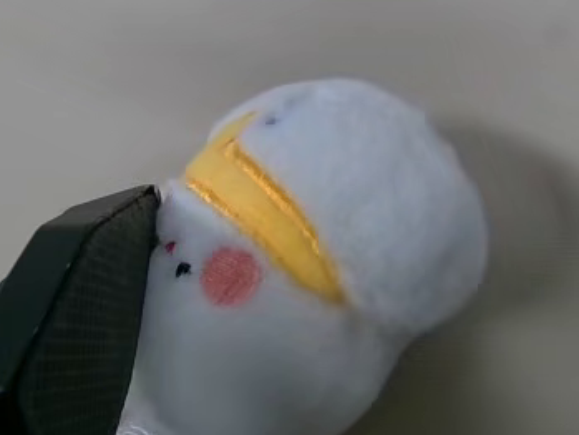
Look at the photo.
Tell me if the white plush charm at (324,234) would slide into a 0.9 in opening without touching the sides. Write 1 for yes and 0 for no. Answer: 0
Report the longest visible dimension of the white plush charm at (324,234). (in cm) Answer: Roughly 6.4 cm.
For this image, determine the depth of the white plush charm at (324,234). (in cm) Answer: Roughly 9.4 cm.
